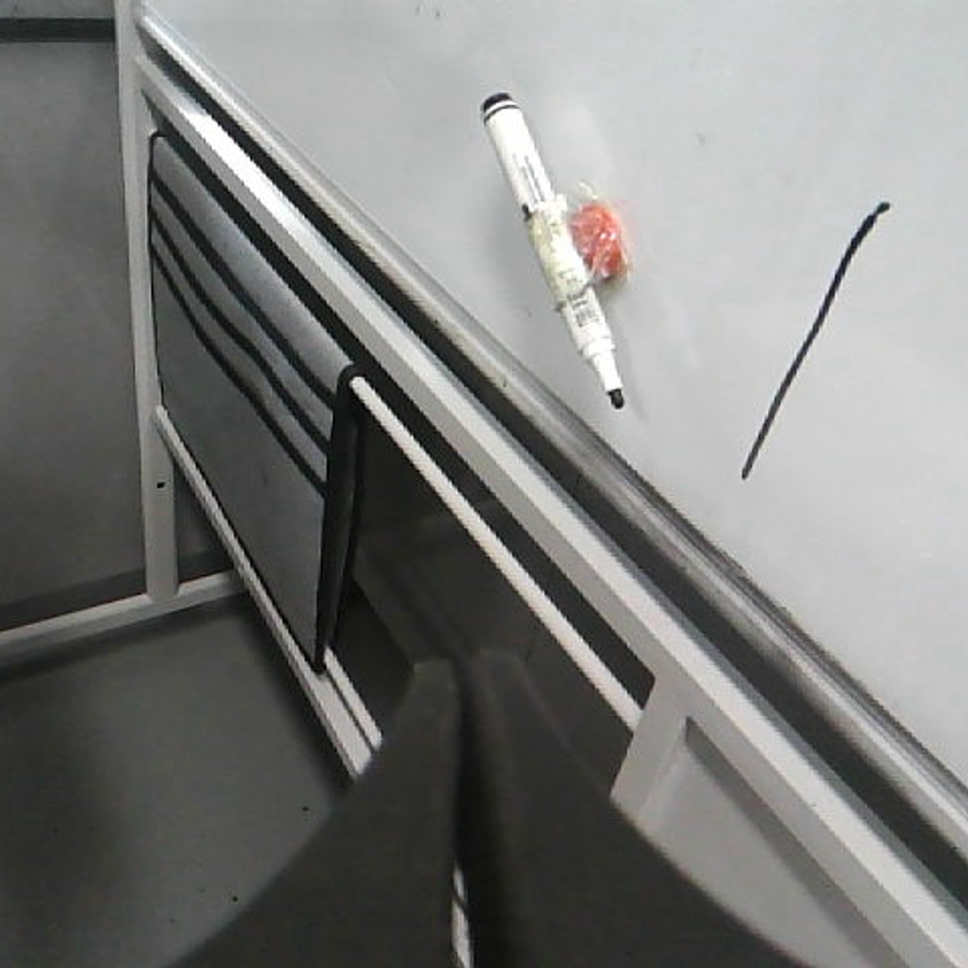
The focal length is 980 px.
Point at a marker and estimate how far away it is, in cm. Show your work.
Location: (541, 206)
Opposite edges: (497, 93), (621, 406)
Size in pixels = √((621 − 497)² + (406 − 93)²) = 337 px
True size ≈ 13.9 cm
Distance = focal length × true size / size in pixels = 980 × 13.9 / 337 = 40.4 cm
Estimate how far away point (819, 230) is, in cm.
30.1
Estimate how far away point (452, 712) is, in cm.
9.6
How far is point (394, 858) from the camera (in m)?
0.073
